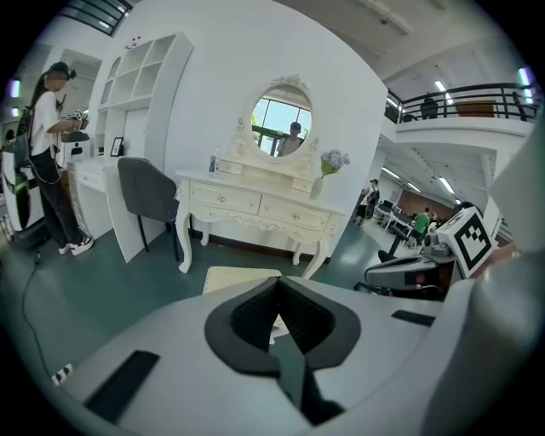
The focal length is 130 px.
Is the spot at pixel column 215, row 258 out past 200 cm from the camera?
Nope.
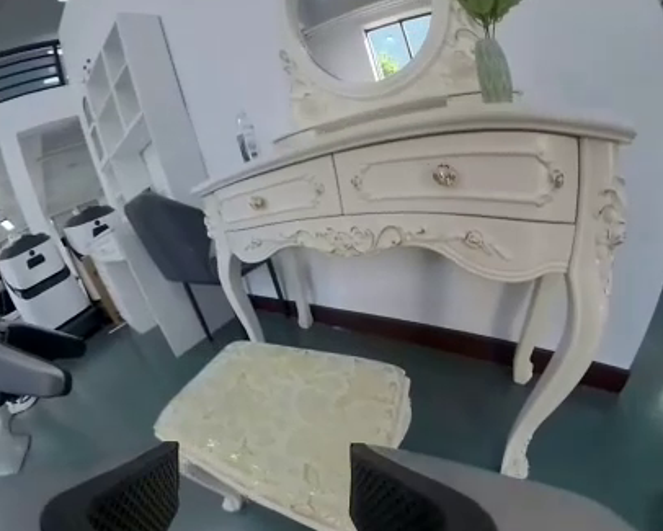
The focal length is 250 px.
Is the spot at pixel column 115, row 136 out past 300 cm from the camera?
Nope.
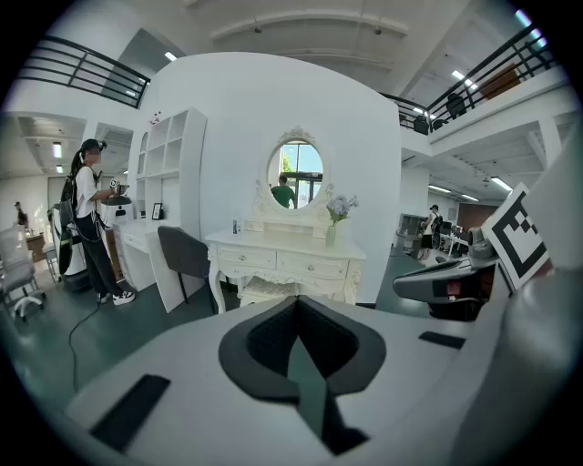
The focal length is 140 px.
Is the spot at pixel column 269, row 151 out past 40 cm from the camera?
Yep.
